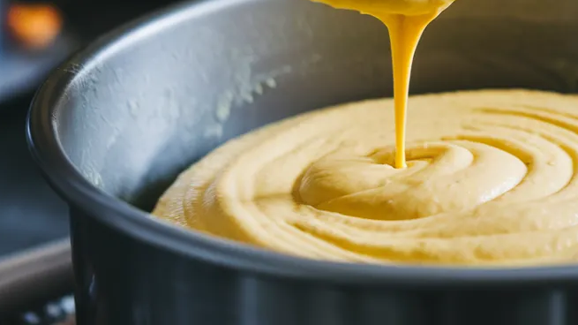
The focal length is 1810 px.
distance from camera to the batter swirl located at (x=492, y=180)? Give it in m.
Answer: 0.490 m, roughly.
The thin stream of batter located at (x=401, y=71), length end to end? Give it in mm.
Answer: Roughly 42 mm at its longest.
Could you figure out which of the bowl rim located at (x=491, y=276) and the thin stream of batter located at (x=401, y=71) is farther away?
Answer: It would be the thin stream of batter.
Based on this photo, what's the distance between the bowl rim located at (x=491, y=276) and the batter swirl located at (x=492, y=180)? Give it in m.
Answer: Around 0.115 m.
